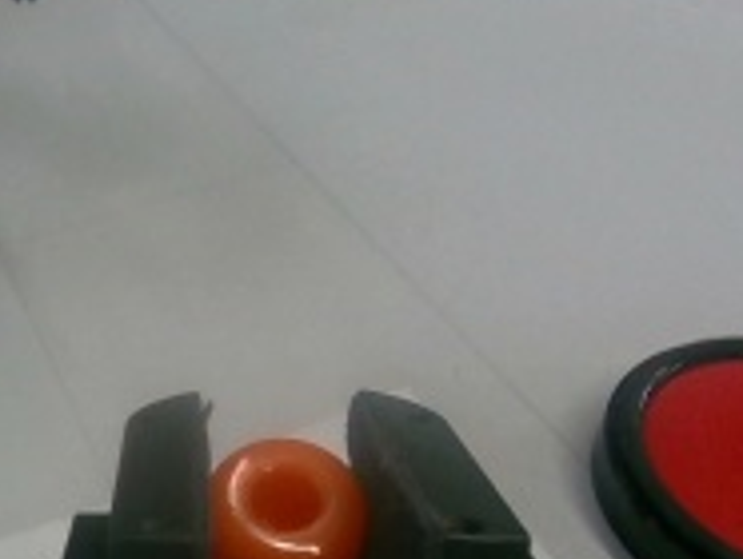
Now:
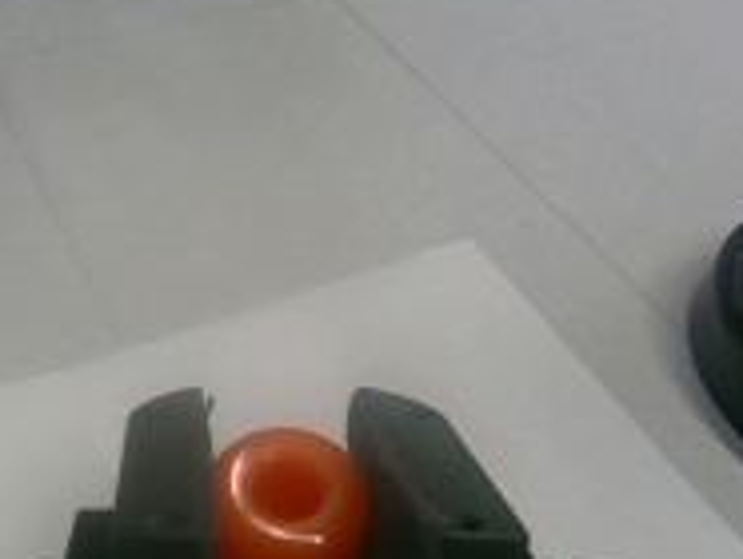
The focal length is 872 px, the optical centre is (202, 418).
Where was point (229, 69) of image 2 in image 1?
[209, 242]
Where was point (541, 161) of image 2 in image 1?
[472, 313]
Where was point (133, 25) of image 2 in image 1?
[128, 205]
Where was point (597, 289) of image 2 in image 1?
[516, 428]
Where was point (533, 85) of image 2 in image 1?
[468, 242]
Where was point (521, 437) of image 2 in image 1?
out of view
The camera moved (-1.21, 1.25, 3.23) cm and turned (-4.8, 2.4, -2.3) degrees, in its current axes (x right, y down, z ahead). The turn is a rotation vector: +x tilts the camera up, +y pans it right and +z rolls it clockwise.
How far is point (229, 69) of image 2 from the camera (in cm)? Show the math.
In image 1: (209, 242)
Lens distortion: small
Corrected for the turn = (209, 242) rotated by (4.8, -2.4, 2.3) degrees = (181, 164)
Disparity in y = 164 - 69 = 95 px
Pixels from centre = 164 - 418 = -254 px
Depth = (focal length · move down - pixels from centre · move ahead) / disparity = (872 · 1.25 - (-254) · 3.23) / 95 = (1090 - (-820.42)) / 95 = 1910.42 / 95 = 20.1 cm
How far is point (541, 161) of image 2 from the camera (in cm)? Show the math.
In image 1: (472, 313)
Lens distortion: small
Corrected for the turn = (472, 313) rotated by (4.8, -2.4, 2.3) degrees = (441, 250)
Disparity in x = 441 - 541 = -100 px
Pixels from centre = 441 - 202 = 239 px
Depth = (focal length · move right - pixels from centre · move ahead) / disparity = (872 · (-1.21) - 239 · 3.23) / (-100) = (-1055.12 - 771.97) / (-100) = -1827.09 / (-100) = 18.3 cm
